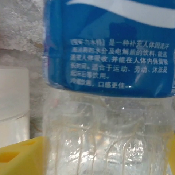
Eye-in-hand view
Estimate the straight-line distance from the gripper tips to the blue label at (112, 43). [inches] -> 2.5 in.
